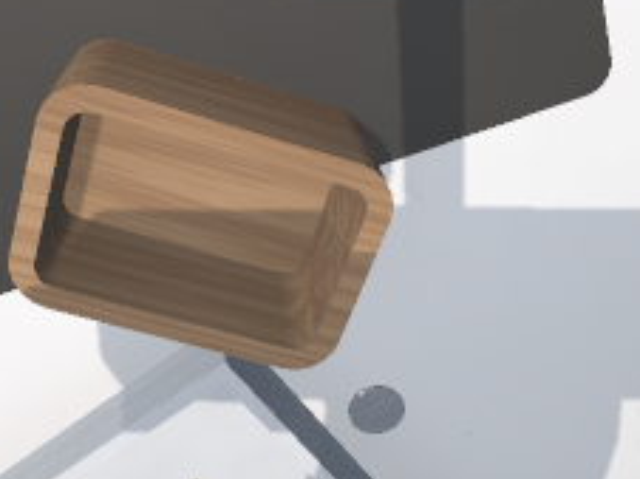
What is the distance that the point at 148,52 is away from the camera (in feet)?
0.89

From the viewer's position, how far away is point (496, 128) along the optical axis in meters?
0.30

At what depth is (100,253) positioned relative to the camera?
27.3 cm

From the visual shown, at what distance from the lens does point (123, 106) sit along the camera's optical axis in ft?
0.74

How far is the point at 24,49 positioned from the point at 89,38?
0.02 meters

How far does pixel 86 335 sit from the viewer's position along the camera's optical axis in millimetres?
315

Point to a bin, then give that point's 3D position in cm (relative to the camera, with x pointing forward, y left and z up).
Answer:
(196, 208), at (29.4, 4.2, 1.1)

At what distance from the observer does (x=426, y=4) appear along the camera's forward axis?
27.9 centimetres

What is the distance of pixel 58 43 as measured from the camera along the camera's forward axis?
27.1 centimetres

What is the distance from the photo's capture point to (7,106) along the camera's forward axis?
276 mm

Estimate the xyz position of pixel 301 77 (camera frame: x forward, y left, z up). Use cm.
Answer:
(28.3, 0.7, 5.1)

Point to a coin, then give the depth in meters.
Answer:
(378,409), 0.339 meters

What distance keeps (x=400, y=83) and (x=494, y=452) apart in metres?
0.16

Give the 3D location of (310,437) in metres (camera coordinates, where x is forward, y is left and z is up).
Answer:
(0.318, 0.004, -0.073)
